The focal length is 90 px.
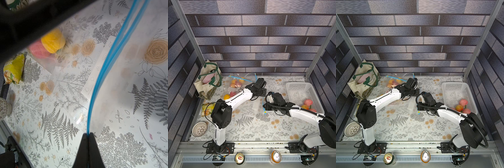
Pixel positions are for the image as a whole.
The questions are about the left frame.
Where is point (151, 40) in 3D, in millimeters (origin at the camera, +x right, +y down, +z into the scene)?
(118, -70, 161)

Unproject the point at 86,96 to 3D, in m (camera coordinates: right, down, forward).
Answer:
(0.006, 0.028, 0.225)

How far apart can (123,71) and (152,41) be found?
6.7 cm

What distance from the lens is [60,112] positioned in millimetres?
267

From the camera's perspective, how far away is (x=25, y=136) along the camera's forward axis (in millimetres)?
360

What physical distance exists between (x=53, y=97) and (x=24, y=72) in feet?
0.799

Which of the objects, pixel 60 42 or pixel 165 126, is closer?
pixel 165 126

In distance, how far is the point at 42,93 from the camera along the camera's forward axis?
33.0 cm

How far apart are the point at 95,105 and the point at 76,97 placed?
0.056m

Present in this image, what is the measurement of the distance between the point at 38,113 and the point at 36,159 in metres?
0.131

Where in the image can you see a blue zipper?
(98,81)

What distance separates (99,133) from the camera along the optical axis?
193 mm

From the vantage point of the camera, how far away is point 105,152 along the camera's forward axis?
0.182 metres

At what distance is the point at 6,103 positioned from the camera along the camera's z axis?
440 mm

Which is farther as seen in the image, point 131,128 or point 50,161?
point 50,161

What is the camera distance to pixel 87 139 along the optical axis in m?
0.084

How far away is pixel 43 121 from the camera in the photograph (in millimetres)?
308

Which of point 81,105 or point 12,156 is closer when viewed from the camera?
point 81,105
